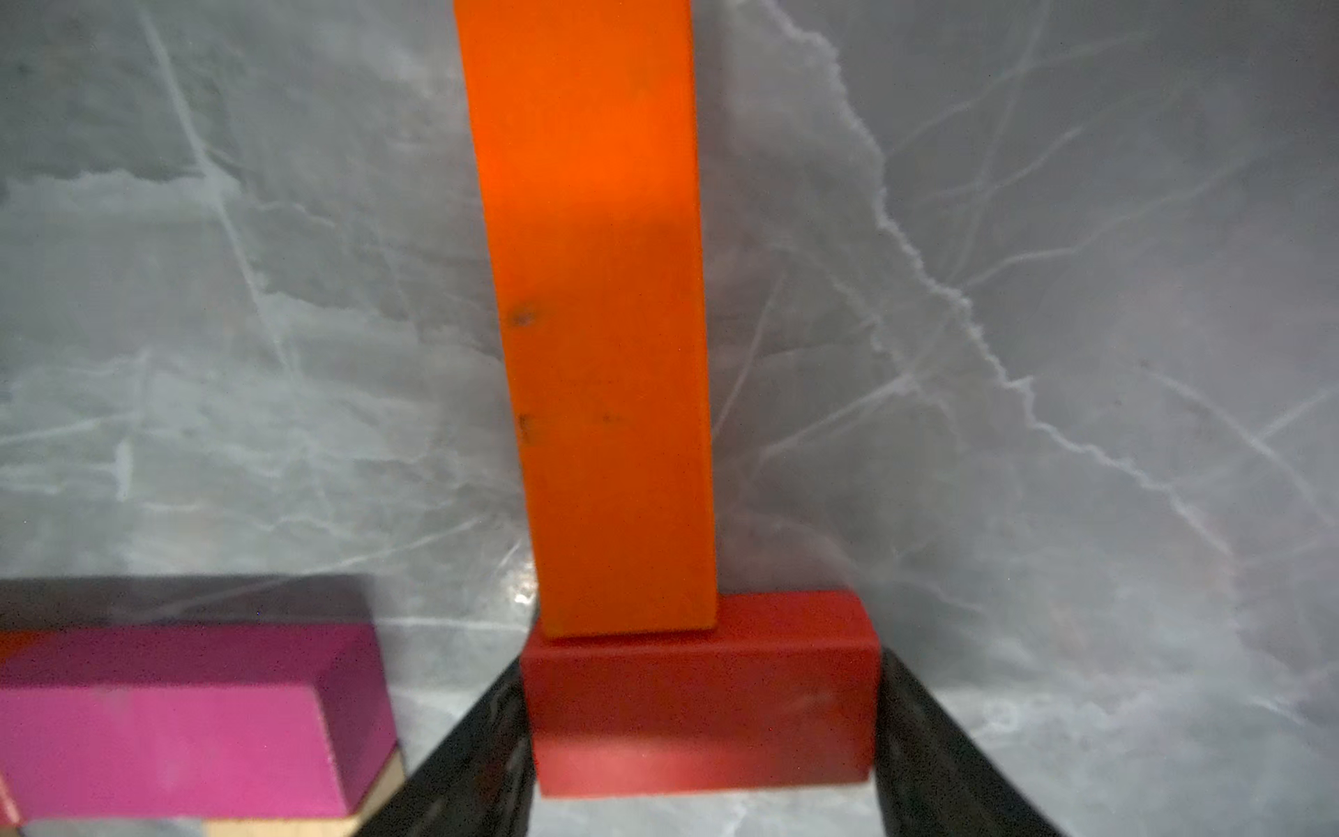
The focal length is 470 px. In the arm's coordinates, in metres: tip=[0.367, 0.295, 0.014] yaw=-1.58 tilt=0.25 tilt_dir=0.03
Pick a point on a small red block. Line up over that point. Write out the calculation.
Small red block: at (699, 695)
Spot straight below the gripper: (686, 678)
Offset right in the image ≈ 0.002 m
Offset up in the image ≈ 0.009 m (measured parallel to the ground, though from here the point appears below the landing spot)
Image right, in the arm's axes = (cos(yaw), sin(yaw)) = (cos(-1.58), sin(-1.58)) = (-0.009, -1.000)
Image up, in the arm's axes = (-sin(yaw), cos(yaw)) = (1.000, -0.009)
Move = offset right × image right + offset up × image up = 0.002 × (-0.009, -1.000) + 0.009 × (1.000, -0.009) = (0.009, -0.002) m
Goal = tip + move = (0.367, 0.295) + (0.009, -0.002) = (0.376, 0.293) m
Distance to move = √(0.009² + (-0.002)²) = 0.009 m
Lined up before the move (within 0.02 m)? 0.009 < 0.02, so yes
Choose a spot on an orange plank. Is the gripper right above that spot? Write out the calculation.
Orange plank: at (601, 326)
Spot straight below the gripper: (686, 678)
Offset right in the image ≈ -0.013 m
Offset up in the image ≈ 0.067 m
Image right, in the arm's axes = (cos(yaw), sin(yaw)) = (cos(-1.58), sin(-1.58)) = (-0.009, -1.000)
Image up, in the arm's axes = (-sin(yaw), cos(yaw)) = (1.000, -0.009)
Move = offset right × image right + offset up × image up = -0.013 × (-0.009, -1.000) + 0.067 × (1.000, -0.009) = (0.067, 0.012) m
Goal = tip + move = (0.367, 0.295) + (0.067, 0.012) = (0.434, 0.307) m
Distance to move = √(0.067² + 0.012²) = 0.068 m
Lined up (within 0.02 m)? 0.068 ≥ 0.02, so no
